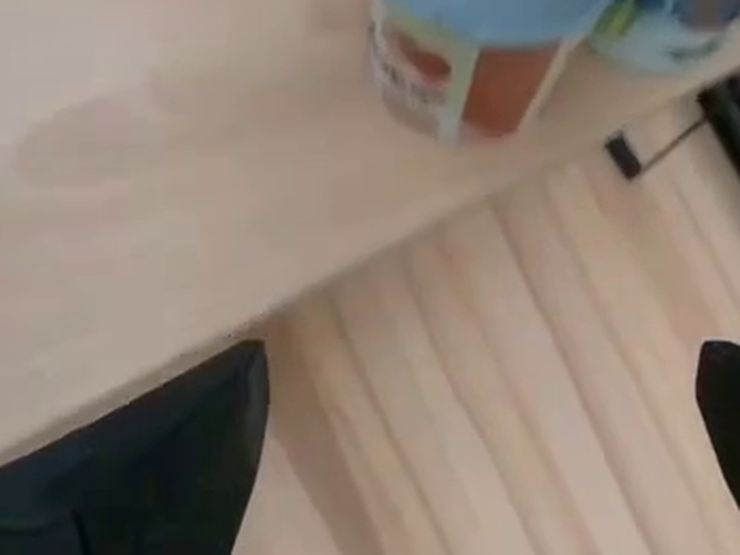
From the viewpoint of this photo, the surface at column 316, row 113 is 208 mm away.
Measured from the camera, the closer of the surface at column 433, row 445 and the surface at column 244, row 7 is the surface at column 244, row 7.
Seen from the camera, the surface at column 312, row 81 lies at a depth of 210 mm.
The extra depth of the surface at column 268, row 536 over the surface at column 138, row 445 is 250 mm.
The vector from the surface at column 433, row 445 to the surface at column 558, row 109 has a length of 184 mm.
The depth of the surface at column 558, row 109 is 203 mm.
